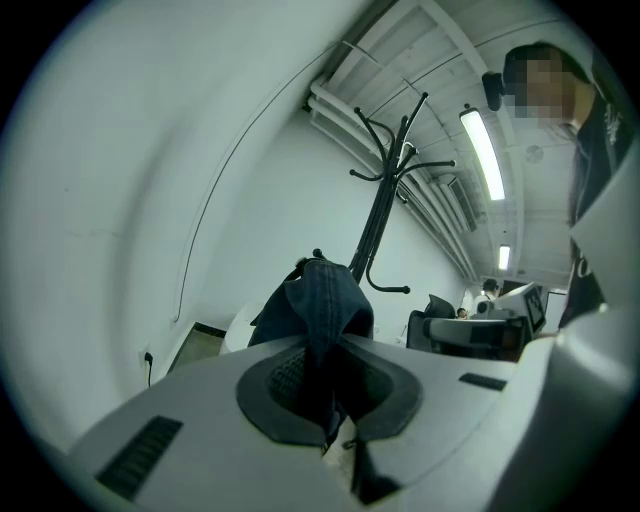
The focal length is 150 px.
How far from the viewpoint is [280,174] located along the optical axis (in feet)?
4.614

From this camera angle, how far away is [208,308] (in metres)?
1.229

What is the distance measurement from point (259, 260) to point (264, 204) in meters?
0.550

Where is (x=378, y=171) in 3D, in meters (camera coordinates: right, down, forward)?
(0.786, -1.181, 1.846)

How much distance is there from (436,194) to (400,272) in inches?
51.25

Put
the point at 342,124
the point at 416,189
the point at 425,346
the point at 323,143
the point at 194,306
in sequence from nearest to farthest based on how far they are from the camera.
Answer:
the point at 425,346 < the point at 194,306 < the point at 342,124 < the point at 323,143 < the point at 416,189

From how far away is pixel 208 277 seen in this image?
1.218m

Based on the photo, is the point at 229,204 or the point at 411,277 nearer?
the point at 229,204

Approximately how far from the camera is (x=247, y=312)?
42.28 inches

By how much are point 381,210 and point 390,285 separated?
2.052 m

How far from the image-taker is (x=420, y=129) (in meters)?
1.239

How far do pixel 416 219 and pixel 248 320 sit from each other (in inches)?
110.70

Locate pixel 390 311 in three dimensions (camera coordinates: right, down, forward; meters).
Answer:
(1.113, 0.881, 2.235)

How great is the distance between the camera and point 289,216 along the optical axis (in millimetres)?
1487

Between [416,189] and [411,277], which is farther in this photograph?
[411,277]

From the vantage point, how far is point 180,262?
58.4cm

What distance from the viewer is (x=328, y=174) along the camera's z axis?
5.306 feet

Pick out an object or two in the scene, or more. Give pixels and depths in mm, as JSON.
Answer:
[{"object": "dark blue cap", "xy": [316, 300], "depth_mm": 101}]
